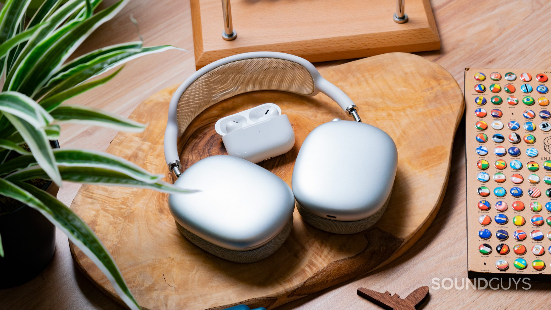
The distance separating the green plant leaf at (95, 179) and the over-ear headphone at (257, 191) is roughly 15 centimetres.
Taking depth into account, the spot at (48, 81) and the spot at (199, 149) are 20 centimetres apart.
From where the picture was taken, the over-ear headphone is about 61 centimetres away.
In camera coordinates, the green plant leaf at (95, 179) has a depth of 51 centimetres.
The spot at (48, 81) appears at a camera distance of 53 centimetres.
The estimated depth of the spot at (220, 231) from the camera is 59 centimetres.
